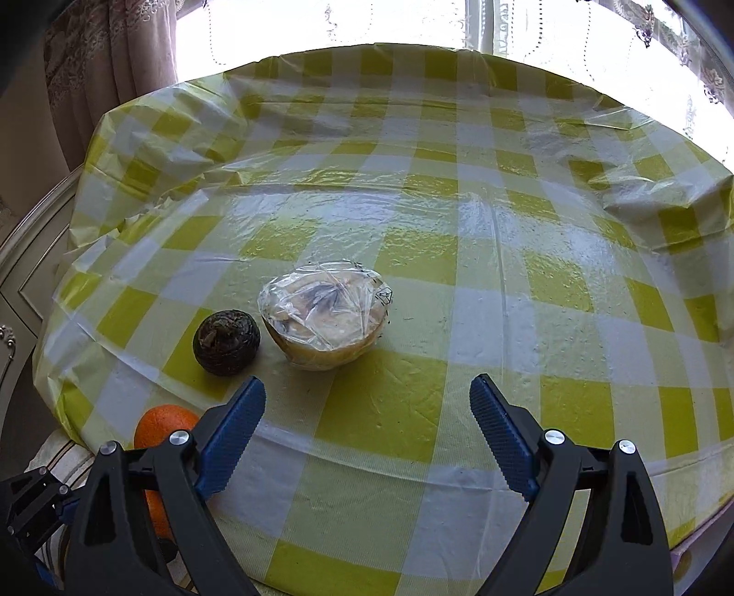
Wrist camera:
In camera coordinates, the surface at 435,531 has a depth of 9 cm.
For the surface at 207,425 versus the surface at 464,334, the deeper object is the surface at 464,334.
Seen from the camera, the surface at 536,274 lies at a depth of 18 cm.
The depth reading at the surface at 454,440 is 12 cm.
